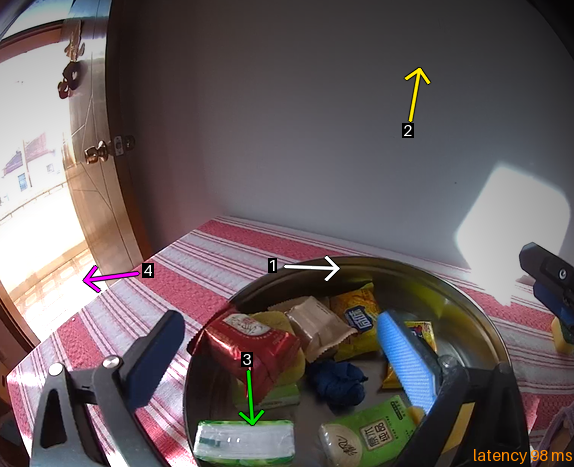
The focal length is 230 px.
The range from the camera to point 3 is 3.6 inches.
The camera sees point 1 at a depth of 9.8 inches.
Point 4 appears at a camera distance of 60.4 inches.
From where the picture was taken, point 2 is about 9.4 inches away.
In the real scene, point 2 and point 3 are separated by 17.2 inches, point to point.
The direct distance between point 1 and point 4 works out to 93.1 inches.
